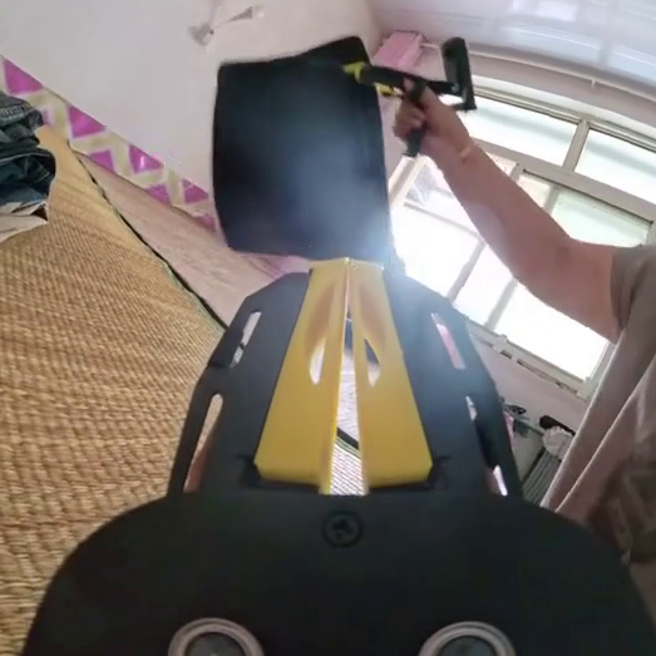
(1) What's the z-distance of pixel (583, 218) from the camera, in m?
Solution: 1.83 m
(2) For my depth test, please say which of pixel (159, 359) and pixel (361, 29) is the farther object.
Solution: Pixel (361, 29)
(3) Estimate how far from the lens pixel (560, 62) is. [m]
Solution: 1.63 m
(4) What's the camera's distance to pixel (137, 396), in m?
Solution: 0.25 m
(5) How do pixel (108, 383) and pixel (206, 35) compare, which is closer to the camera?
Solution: Pixel (108, 383)
